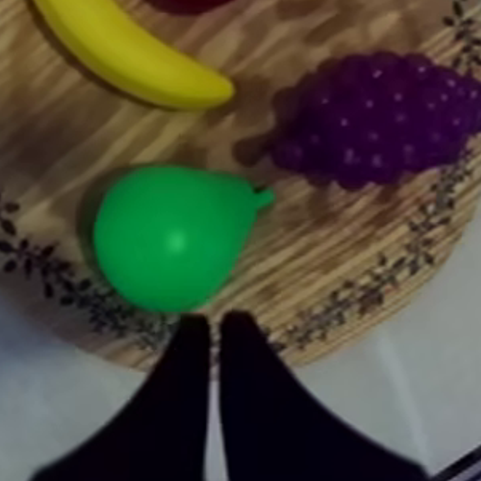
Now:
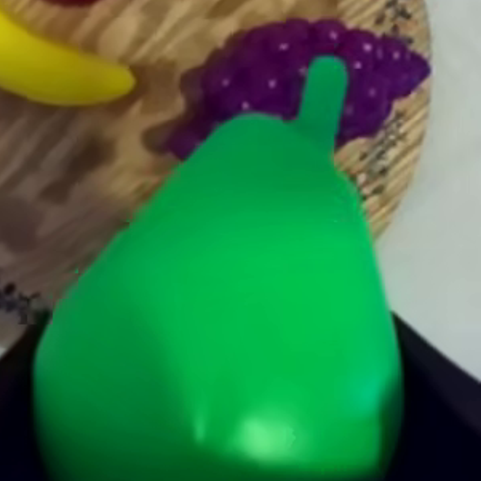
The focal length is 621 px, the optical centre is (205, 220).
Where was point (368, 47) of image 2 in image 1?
[452, 83]
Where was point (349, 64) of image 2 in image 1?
[436, 96]
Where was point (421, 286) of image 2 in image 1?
[473, 319]
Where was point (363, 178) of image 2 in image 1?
[432, 208]
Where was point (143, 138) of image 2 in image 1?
[233, 149]
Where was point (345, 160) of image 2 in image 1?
[417, 190]
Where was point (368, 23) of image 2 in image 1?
[447, 63]
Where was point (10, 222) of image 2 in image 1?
[94, 217]
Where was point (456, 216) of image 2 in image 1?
out of view
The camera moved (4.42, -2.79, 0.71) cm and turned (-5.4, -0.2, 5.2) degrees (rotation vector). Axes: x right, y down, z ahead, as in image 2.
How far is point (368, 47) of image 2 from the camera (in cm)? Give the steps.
Match in image 1: (452, 83)
Lens distortion: too large to triangulate
Depth ~ 29.6 cm
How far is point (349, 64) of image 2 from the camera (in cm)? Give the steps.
Match in image 1: (436, 96)
Lens distortion: too large to triangulate
Depth ~ 28.8 cm
